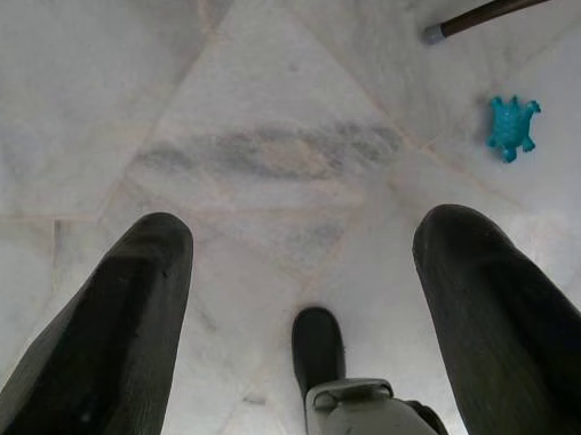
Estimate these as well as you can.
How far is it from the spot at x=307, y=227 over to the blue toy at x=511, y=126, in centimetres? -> 32 centimetres.
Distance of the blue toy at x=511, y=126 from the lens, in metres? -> 0.64 metres.
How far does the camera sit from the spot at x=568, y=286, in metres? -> 0.66 metres.
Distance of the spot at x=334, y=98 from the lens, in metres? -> 0.67 metres.
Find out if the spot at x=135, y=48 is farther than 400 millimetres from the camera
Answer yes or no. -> Yes.
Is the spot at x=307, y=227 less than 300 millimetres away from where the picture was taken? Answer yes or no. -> No.
